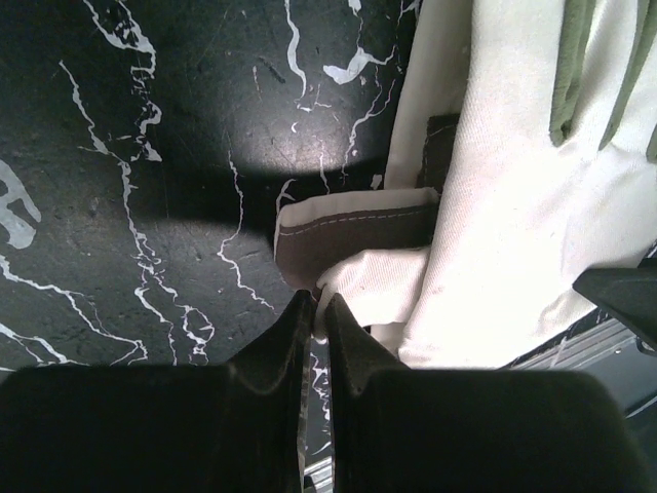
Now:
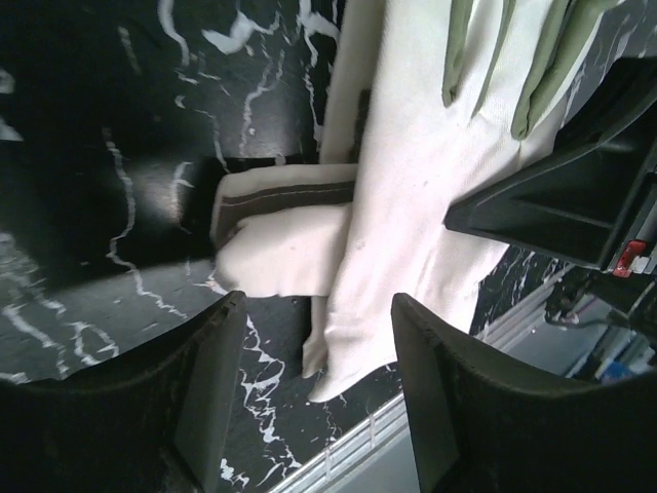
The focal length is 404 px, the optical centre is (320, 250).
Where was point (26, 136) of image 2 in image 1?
[164, 157]
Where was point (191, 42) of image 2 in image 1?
[310, 76]
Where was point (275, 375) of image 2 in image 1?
hidden
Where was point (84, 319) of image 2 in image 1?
[191, 304]
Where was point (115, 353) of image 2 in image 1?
[212, 333]
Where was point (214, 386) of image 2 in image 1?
on the gripper
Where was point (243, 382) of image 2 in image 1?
[315, 367]
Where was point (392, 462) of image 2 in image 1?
hidden
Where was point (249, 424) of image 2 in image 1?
[317, 403]
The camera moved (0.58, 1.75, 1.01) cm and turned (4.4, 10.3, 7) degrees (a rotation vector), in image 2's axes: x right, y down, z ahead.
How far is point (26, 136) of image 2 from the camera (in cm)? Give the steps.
Same point in image 1: (164, 157)
Lens distortion: small
Without the rotation = (164, 157) rotated by (-4.4, -10.3, -7) degrees = (67, 208)
Shift in y = 208 - 136 = 72 px
Pixels from centre = 208 - 250 = -42 px
Depth = (focal length · move down - pixels from centre · move ahead) / shift = (404 · 1.75 - (-42) · 1.01) / 72 = (707 - (-42.42)) / 72 = 749.42 / 72 = 10.4 cm
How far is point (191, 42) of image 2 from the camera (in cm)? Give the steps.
Same point in image 1: (310, 76)
Lens distortion: small
Without the rotation = (310, 76) rotated by (-4.4, -10.3, -7) degrees = (218, 115)
Shift in y = 115 - 42 = 73 px
Pixels from centre = 115 - 250 = -135 px
Depth = (focal length · move down - pixels from centre · move ahead) / shift = (404 · 1.75 - (-135) · 1.01) / 73 = (707 - (-136.35)) / 73 = 843.35 / 73 = 11.6 cm
